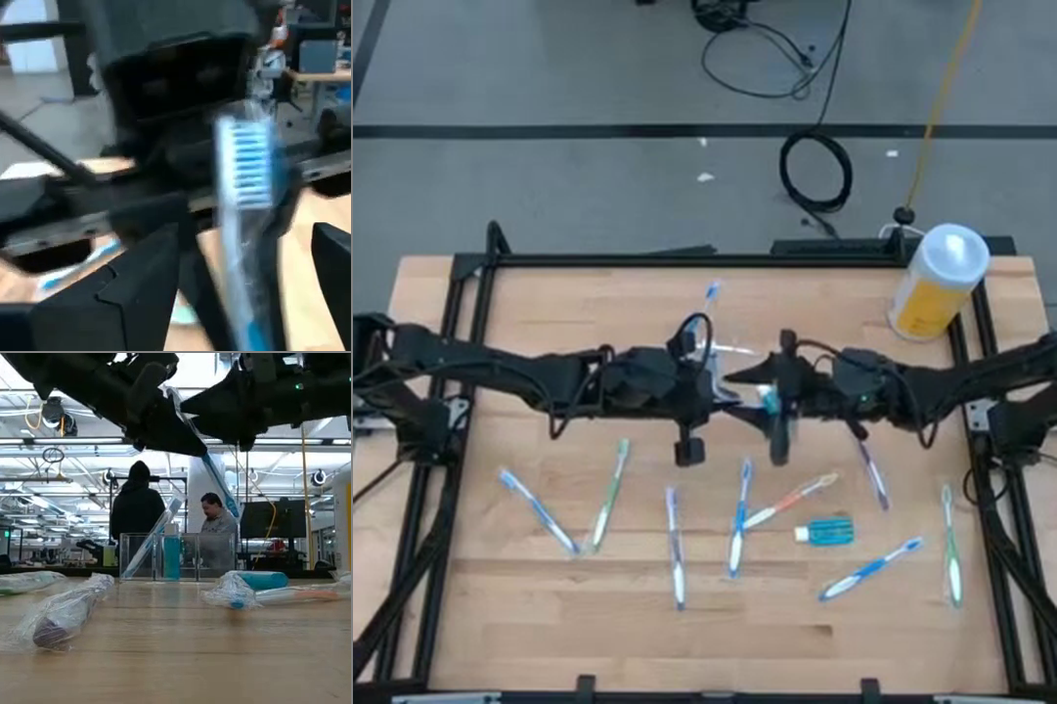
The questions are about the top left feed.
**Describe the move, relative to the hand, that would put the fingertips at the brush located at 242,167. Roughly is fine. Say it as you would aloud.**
left zero centimetres, then up two centimetres, then forward one centimetre

